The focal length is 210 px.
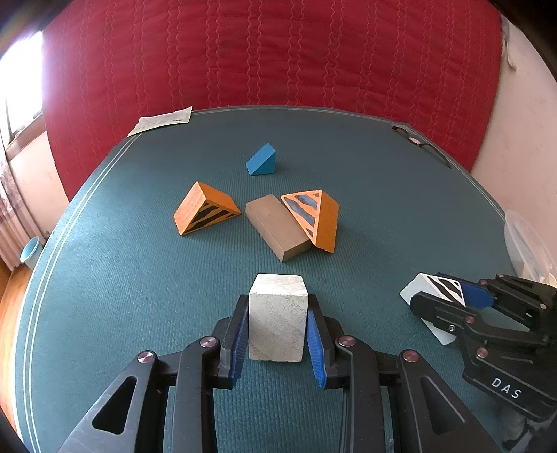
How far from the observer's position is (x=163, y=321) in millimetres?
120

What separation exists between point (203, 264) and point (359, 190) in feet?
0.60

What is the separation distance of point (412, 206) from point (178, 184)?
273mm

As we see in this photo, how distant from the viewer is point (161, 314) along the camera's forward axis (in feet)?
0.40

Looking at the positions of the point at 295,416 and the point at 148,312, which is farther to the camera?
the point at 148,312

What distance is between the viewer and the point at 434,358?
108mm

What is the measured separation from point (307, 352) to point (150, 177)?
0.26 metres

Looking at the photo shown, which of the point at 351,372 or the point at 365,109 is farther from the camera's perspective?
the point at 365,109

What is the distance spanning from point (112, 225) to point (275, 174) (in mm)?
188

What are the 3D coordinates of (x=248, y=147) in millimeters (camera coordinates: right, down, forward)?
(-45, -139, 282)

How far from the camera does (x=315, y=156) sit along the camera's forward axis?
0.895ft

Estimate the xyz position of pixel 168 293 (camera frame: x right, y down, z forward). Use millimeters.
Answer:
(-77, 34, 133)

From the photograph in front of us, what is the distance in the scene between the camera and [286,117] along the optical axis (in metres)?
0.39

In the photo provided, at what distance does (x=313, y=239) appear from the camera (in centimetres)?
14.6

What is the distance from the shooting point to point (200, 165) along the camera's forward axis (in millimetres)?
245

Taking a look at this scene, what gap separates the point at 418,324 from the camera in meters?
0.13

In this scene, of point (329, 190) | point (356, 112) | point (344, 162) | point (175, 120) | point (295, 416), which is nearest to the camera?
point (295, 416)

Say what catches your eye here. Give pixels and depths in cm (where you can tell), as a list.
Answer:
- clear plastic tub (529,244)
- big red quilt (272,52)
- bench (383,209): 20.8 cm
- white paper (162,120): 36.6 cm
- plain brown block (277,227): 16.1 cm
- small blue wedge (261,159): 22.6 cm
